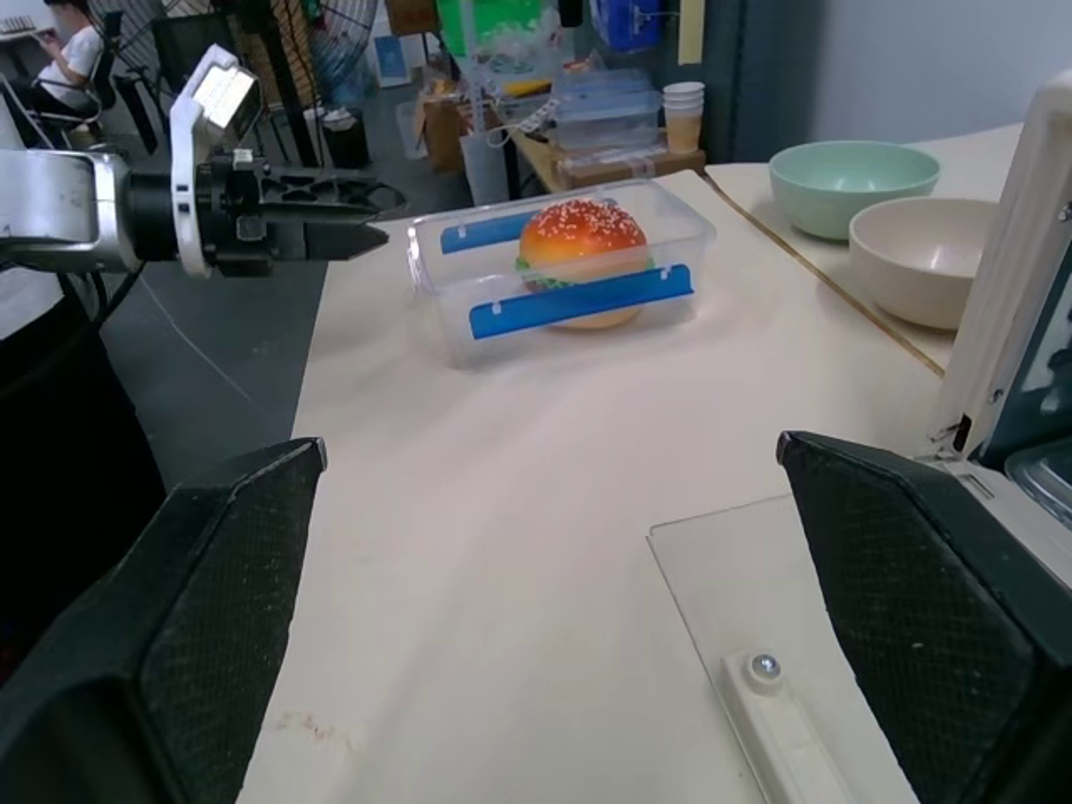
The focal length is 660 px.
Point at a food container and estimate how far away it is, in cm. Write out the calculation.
Location: (489, 310)
Edges: (422, 297), (706, 247)
Span in pixels = √((706 − 422)² + (297 − 247)²) = 288 px
Real span ≈ 18.6 cm
Distance = focal length × real span ÷ span in pixels = 660 × 18.6 ÷ 288 = 42.6 cm
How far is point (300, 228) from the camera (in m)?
0.380
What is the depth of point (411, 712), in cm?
25.2
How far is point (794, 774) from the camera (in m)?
0.212
